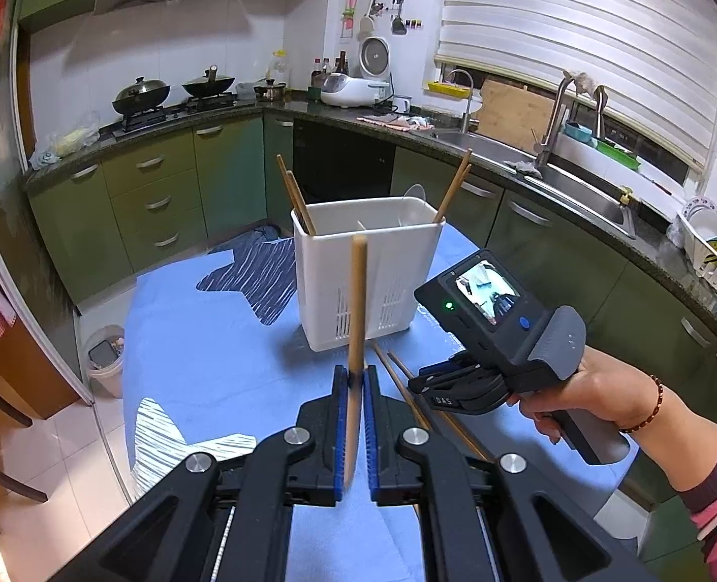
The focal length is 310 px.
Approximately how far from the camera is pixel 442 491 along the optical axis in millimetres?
58

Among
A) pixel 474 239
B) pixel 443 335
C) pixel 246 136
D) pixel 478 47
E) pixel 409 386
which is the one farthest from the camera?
pixel 246 136

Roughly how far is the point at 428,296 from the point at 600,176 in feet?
4.16

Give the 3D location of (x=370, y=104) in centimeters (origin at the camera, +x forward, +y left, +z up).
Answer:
(136.3, -6.1, 92.9)

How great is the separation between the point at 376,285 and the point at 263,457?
0.26 meters

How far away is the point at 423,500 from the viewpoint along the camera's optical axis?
6.1 centimetres

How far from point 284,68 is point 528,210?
1910mm

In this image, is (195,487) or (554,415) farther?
(554,415)

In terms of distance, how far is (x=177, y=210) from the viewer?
1375mm

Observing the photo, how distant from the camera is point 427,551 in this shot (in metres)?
0.05

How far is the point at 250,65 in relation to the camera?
63.35 inches

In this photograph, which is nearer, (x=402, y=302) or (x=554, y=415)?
(x=554, y=415)

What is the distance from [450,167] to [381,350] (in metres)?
0.72

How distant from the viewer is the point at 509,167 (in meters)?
0.81

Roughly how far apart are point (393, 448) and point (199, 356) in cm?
32.6

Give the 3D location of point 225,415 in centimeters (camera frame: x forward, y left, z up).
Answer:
(28.2, 13.6, -12.7)

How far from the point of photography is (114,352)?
2.983 feet

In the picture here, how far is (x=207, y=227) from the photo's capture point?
5.173 ft

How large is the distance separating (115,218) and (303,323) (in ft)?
4.56

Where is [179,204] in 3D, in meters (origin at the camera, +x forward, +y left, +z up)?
(1.368, 0.909, 0.448)

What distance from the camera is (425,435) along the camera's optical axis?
7.8 centimetres

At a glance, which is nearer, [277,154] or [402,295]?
[402,295]

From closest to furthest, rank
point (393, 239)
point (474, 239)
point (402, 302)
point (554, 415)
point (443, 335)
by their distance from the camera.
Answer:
1. point (554, 415)
2. point (393, 239)
3. point (402, 302)
4. point (443, 335)
5. point (474, 239)
